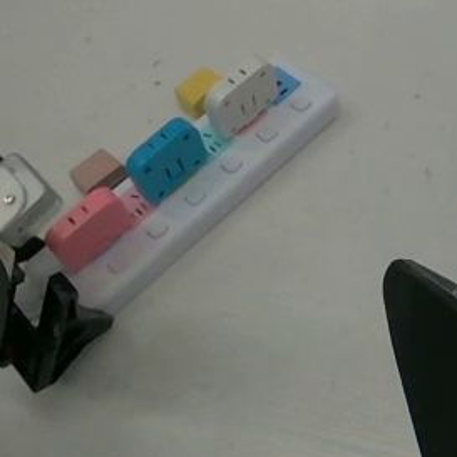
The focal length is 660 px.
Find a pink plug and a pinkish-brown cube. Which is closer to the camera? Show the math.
Pink plug: pixel (99, 218), depth: about 50.6 cm
Pinkish-brown cube: pixel (99, 171), depth: about 58.1 cm
Compare the depths: 50.6 < 58.1
Answer: pink plug
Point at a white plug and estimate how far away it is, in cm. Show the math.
Position in the image: (245, 92)
Opposite edges: (210, 121), (274, 70)
Apparent size = sqrt((274 - 210)^2 + (121 - 70)^2) = 82 px
Actual size: about 6.9 cm
Distance = focal length * actual size / apparent size = 660 * 6.9 / 82 = 55.5 cm
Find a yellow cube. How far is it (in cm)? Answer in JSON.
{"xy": [189, 91], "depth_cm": 60.7}
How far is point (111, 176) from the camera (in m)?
0.58
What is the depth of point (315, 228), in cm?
54.0
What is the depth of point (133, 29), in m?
0.70
